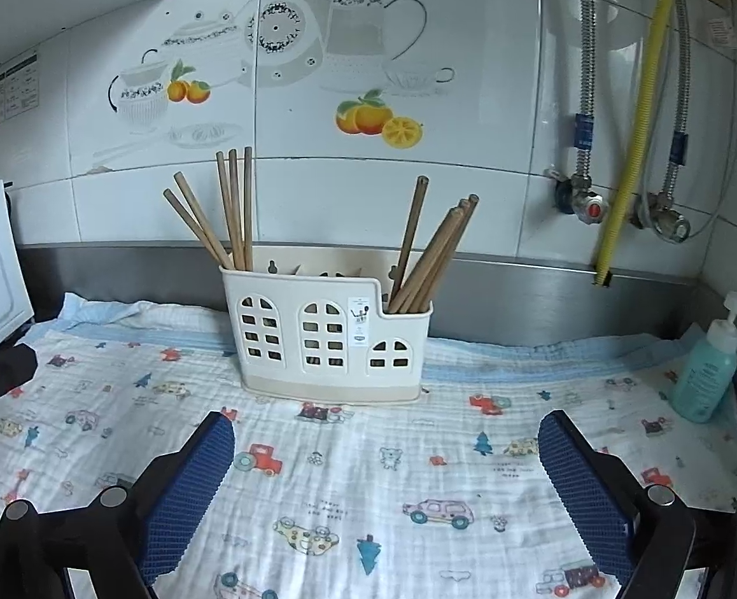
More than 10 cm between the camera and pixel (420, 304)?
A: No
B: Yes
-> B: Yes
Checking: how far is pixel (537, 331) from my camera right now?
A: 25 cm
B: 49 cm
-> B: 49 cm
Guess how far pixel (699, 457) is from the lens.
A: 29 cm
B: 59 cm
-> A: 29 cm
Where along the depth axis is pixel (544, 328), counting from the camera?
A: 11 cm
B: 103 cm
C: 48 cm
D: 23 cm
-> C: 48 cm
